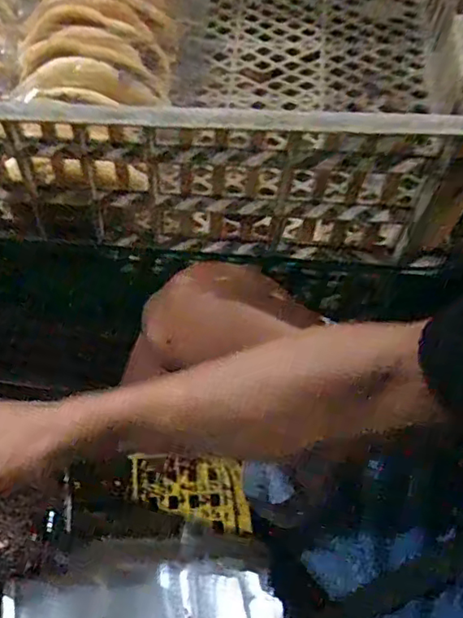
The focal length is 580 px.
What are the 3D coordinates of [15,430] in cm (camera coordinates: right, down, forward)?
(-14.4, 8.1, 36.3)

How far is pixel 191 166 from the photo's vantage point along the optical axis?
434 millimetres

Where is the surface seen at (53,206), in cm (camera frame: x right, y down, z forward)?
(-15.0, -8.3, 48.5)

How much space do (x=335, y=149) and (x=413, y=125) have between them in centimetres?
4.6

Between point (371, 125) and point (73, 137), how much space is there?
0.646 ft

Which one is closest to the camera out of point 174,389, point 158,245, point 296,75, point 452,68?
point 174,389

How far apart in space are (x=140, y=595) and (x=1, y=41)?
0.540 meters

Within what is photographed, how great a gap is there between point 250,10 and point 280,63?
0.291ft

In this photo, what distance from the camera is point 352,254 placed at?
505 millimetres

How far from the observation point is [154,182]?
1.485 ft

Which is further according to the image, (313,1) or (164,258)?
(313,1)

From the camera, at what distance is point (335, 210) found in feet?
1.527

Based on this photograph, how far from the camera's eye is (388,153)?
41.6cm

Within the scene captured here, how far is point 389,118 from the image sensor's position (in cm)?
40.0

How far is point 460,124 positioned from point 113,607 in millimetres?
409

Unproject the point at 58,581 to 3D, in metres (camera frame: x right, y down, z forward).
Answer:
(-0.138, 0.218, 0.424)

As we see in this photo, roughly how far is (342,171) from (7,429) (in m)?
0.288

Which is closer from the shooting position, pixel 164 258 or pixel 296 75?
pixel 164 258

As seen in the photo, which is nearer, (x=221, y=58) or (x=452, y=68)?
(x=452, y=68)

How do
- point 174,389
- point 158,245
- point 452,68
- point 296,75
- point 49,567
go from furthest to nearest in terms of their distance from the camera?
point 296,75, point 452,68, point 158,245, point 49,567, point 174,389

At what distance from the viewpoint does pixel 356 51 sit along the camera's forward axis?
0.663m

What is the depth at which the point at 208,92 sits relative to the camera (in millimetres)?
625

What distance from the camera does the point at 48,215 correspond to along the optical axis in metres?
0.493
